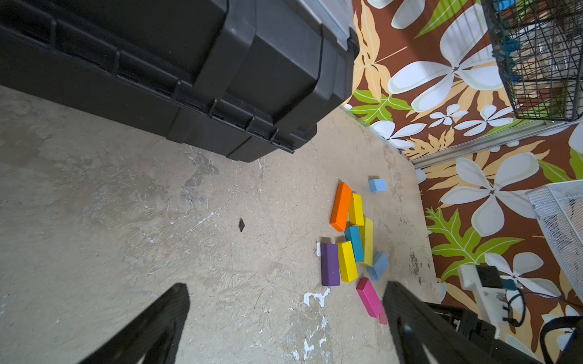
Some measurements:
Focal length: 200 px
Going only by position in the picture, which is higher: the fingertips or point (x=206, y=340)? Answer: The fingertips are higher in the picture.
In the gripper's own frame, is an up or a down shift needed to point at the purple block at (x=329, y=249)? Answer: In the tool frame, pointing straight at the purple block at (x=329, y=249) requires the gripper to move down.
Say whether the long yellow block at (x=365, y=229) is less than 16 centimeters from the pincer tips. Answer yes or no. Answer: no
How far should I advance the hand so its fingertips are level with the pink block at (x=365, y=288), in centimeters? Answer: The pink block at (x=365, y=288): 18.5 centimeters.
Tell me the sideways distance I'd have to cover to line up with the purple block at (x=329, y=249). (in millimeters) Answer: Roughly 65 millimeters right.
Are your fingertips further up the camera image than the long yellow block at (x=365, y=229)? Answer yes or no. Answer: No.
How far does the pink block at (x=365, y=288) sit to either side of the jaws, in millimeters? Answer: Probably 138 millimeters right.
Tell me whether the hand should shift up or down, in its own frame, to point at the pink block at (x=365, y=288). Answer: To aim directly at the pink block at (x=365, y=288), the end effector must shift, in its own frame, down.
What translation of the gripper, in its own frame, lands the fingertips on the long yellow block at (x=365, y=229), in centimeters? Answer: Shift 15.7 centimeters right, 19.0 centimeters down and 27.1 centimeters forward.
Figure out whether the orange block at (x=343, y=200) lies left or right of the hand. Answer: For the orange block at (x=343, y=200), it's right.
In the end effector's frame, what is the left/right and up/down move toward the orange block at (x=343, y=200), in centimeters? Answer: The alignment correction needed for the orange block at (x=343, y=200) in the gripper's own frame is 10.4 centimeters right and 12.5 centimeters down.
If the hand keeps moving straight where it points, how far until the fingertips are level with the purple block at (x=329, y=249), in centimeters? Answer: The purple block at (x=329, y=249) is 18.9 centimeters ahead.
